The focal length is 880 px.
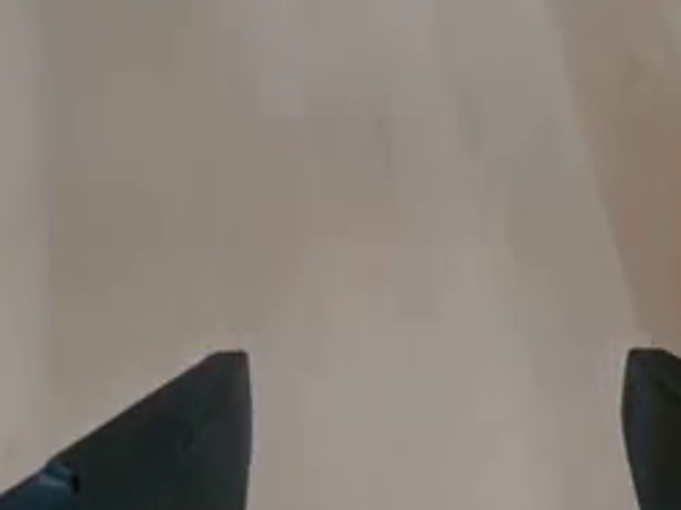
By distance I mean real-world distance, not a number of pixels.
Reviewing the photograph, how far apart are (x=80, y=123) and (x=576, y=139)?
0.17 metres

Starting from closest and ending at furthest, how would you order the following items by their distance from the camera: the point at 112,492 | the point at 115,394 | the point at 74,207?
the point at 112,492, the point at 115,394, the point at 74,207

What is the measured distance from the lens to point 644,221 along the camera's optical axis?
306 millimetres

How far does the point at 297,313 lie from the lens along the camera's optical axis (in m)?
0.27

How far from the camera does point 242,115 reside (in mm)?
299

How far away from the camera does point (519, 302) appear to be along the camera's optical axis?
0.941 feet

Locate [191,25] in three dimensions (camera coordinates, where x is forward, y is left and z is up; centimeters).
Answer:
(31.0, 5.3, 8.1)

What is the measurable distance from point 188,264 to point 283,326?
36 millimetres

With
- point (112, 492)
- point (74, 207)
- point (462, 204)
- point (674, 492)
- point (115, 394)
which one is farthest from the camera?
point (462, 204)

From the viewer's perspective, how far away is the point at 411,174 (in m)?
0.30

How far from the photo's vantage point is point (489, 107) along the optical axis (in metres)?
0.32

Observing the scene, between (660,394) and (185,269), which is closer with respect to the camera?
(660,394)

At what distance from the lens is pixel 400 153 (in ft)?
0.99

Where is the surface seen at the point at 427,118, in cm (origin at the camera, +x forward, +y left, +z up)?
(31.0, -3.1, 4.8)

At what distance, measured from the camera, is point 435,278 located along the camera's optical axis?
0.938ft

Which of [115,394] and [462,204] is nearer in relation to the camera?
[115,394]

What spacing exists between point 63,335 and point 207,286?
4.5cm

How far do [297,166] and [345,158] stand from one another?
1.7 cm

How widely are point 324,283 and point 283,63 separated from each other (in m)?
0.08

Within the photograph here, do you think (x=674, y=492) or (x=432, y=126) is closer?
(x=674, y=492)

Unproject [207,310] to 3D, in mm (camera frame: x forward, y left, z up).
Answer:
(270, 41, -17)

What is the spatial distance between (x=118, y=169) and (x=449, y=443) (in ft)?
0.44

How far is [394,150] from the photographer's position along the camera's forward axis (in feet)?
0.99
